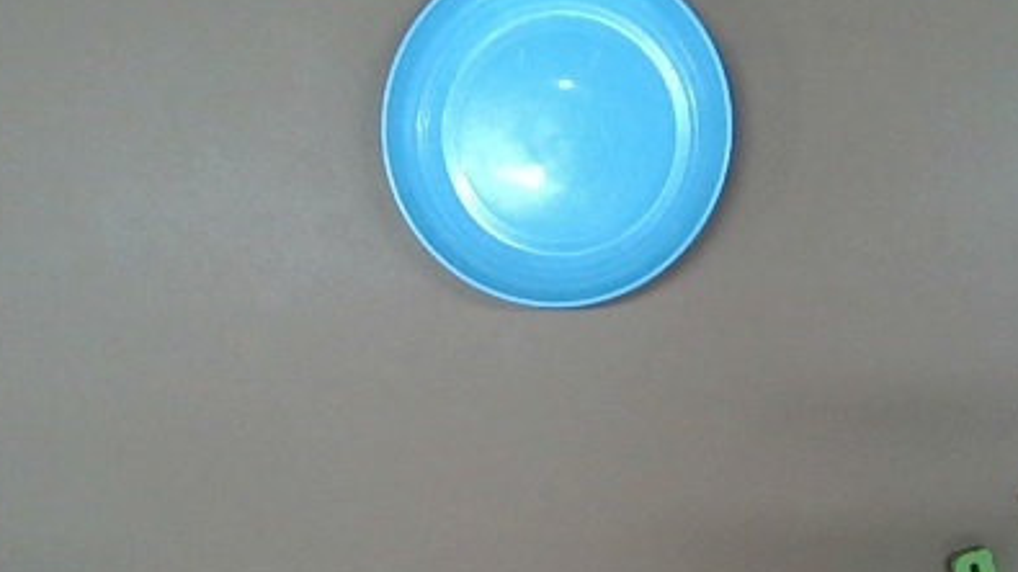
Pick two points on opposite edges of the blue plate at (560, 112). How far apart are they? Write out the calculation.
Physical span ~ 19.8 cm
Edges: (382, 126), (730, 126)
Apparent span = 730 - 382 = 348 px
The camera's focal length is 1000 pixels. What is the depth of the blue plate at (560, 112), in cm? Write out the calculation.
Depth = focal length * physical span / apparent span = 1000 * 19.8 / 348 = 56.9 cm
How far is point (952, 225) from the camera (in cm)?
58.6
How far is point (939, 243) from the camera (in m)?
0.59
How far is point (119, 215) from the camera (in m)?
0.60
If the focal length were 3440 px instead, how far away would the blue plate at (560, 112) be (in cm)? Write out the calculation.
Depth = focal length * physical span / apparent span = 3440 * 19.8 / 348 = 195.7 cm
